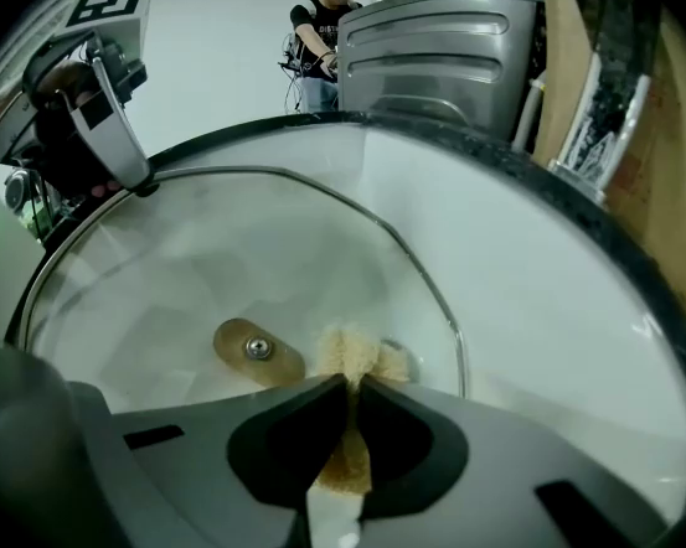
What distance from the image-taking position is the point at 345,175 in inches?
8.64

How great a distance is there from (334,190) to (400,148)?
0.090 m

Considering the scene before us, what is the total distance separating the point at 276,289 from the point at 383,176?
167mm

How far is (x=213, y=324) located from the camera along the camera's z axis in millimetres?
146

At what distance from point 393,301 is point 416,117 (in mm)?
171

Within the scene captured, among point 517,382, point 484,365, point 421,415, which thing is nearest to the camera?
point 421,415

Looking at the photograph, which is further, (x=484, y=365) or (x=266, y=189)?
(x=266, y=189)

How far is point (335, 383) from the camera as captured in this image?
0.301 ft

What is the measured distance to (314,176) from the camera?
0.683 ft

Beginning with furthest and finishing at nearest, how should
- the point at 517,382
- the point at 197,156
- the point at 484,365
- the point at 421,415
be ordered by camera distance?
the point at 197,156, the point at 484,365, the point at 517,382, the point at 421,415

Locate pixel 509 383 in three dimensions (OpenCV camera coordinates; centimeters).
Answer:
(13.0, 8.4, 10.1)

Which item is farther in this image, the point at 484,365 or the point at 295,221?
the point at 295,221

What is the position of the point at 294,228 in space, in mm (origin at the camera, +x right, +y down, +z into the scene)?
(-53, -50, 202)

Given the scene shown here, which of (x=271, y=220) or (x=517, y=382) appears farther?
(x=271, y=220)

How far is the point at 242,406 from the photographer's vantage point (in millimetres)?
60

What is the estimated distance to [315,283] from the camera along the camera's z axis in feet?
0.614

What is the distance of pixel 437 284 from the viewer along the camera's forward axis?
0.163 metres

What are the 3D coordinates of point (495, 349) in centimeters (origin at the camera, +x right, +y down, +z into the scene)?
(12.0, 5.8, 11.5)

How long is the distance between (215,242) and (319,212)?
4.63 inches

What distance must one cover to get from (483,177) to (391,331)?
14.9cm

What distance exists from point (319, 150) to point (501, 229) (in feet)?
0.654

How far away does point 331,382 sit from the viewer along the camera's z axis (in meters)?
0.092

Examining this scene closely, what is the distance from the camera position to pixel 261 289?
17.3 centimetres
